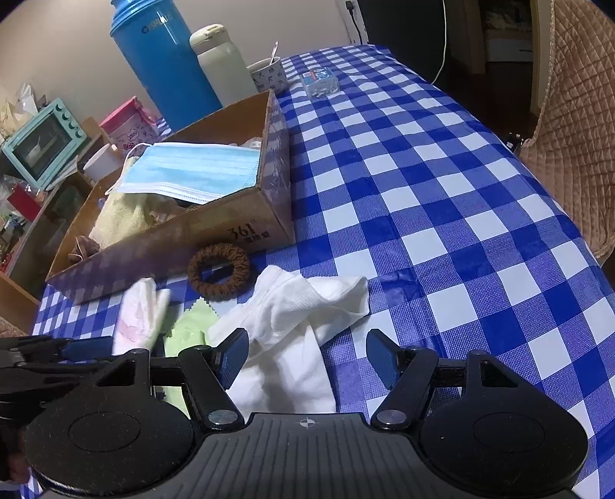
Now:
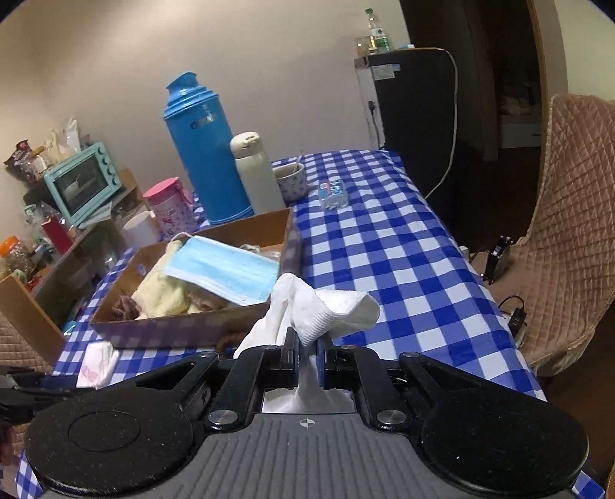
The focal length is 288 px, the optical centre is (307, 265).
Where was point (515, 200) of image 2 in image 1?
[508, 110]
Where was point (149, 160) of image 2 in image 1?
[111, 103]
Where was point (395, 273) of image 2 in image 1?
[416, 148]
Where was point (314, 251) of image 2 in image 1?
[305, 138]
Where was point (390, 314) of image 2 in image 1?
[423, 196]
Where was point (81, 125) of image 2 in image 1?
[36, 88]
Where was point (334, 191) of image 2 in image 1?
[321, 76]
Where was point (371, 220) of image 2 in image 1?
[371, 100]
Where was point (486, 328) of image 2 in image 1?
[549, 212]
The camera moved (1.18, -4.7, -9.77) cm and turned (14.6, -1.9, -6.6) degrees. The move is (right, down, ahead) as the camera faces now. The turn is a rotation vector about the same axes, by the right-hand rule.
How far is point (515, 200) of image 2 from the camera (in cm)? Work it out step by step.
In image 1: (508, 110)
Lens distortion: too large to triangulate
Depth by eye ≈ 166.6 cm
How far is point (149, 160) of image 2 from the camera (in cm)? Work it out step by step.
In image 1: (111, 103)
Lens distortion: too large to triangulate
Depth by eye ≈ 123.6 cm
